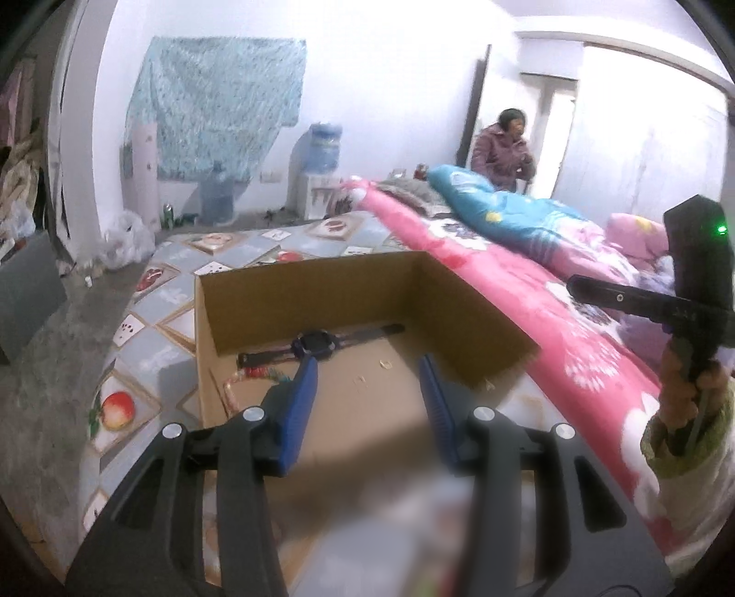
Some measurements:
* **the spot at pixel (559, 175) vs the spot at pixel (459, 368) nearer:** The spot at pixel (459, 368).
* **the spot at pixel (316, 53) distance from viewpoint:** 155.4 cm.
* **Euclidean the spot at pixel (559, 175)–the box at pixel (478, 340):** 289.0 cm.
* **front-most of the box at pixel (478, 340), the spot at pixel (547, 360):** The box at pixel (478, 340).
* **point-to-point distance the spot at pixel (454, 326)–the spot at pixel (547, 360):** 18.4 cm.
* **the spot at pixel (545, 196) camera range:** 247.5 cm.
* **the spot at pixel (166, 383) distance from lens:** 26.0 cm.
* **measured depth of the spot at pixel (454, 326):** 36.1 cm.
